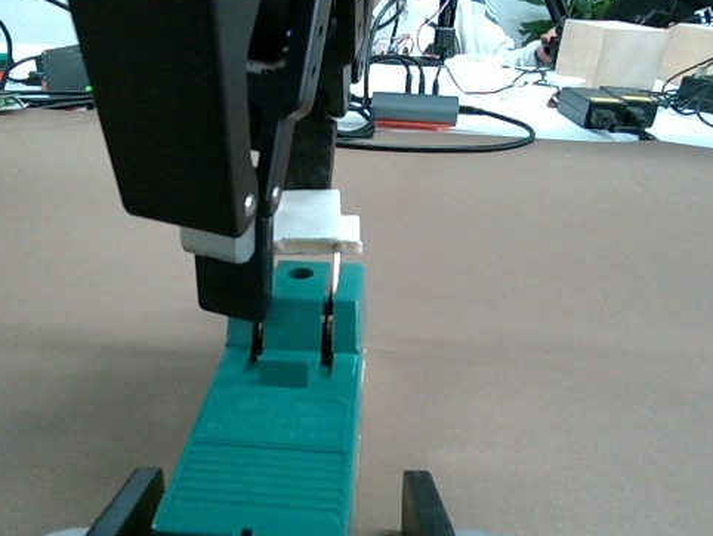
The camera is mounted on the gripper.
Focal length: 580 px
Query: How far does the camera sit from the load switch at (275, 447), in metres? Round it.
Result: 0.14m.
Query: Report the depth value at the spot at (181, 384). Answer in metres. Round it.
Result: 0.21m.
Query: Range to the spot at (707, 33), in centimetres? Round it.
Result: 91cm.
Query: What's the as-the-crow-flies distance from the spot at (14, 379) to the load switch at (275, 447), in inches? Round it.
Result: 5in.
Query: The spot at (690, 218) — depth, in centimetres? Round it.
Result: 40cm.
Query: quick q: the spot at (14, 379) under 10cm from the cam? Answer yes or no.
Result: No.
